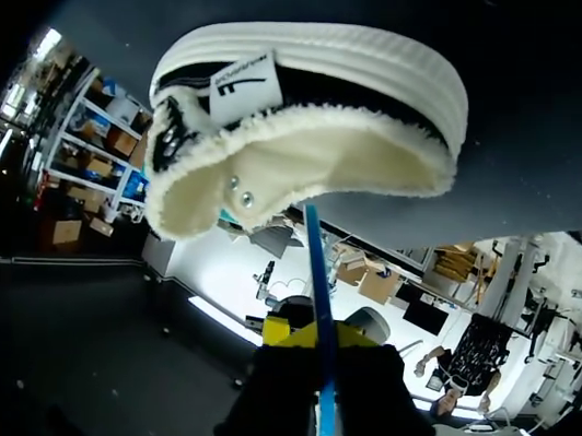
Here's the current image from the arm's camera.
<question>is the camera less than 40 centimeters away from the spot at pixel [199, 209]
Reply YES or NO.</question>
<answer>YES.</answer>
<question>How far is the spot at pixel [193, 322] from me, looking through this camera?</question>
<answer>Roughly 339.6 centimeters.</answer>
<question>Is it the spot at pixel [508, 168] or the spot at pixel [481, 273] that's farther from the camera?</question>
<answer>The spot at pixel [481, 273].</answer>
